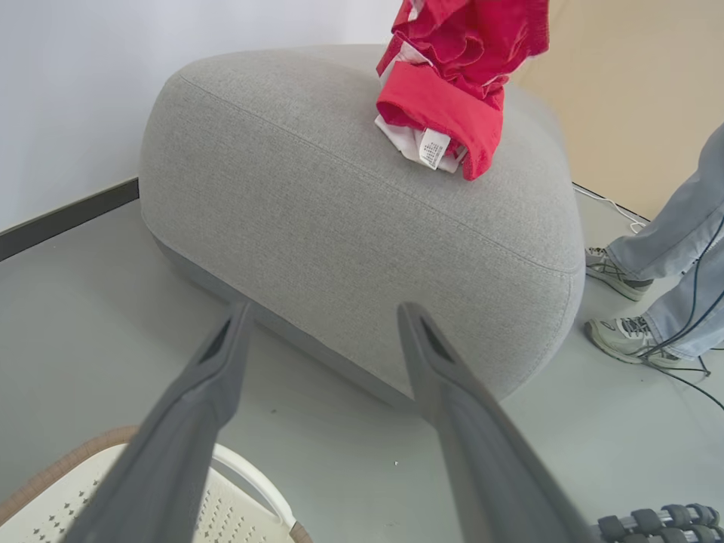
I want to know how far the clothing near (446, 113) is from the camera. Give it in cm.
33.5 cm

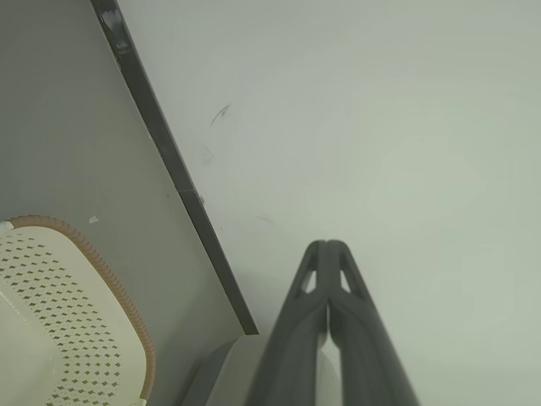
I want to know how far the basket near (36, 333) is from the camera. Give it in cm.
47.9 cm

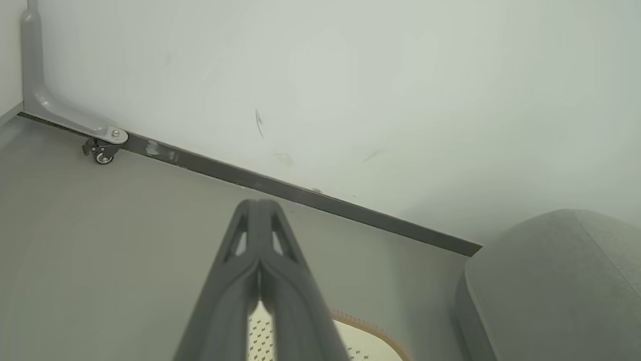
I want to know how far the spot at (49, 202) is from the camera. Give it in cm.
54.3 cm

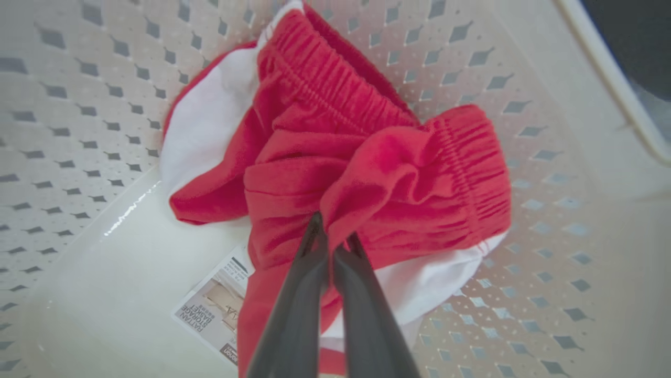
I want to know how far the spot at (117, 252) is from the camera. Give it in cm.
15.4 cm

